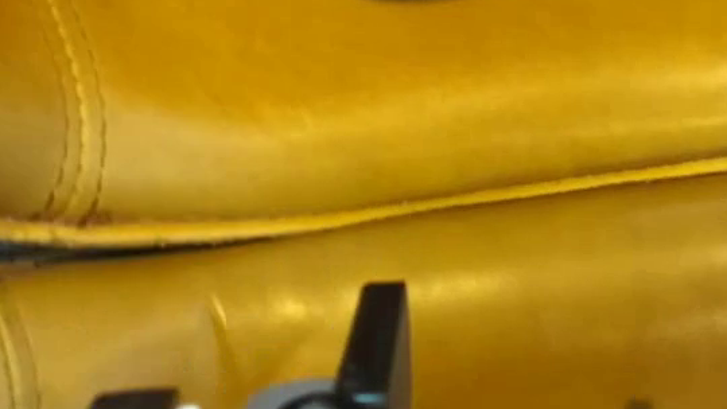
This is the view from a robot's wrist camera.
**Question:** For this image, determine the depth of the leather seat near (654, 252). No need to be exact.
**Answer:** 291 millimetres

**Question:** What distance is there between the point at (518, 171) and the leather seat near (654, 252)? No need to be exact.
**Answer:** 49 millimetres

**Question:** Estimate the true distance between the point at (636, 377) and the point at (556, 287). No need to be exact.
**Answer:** 37 millimetres

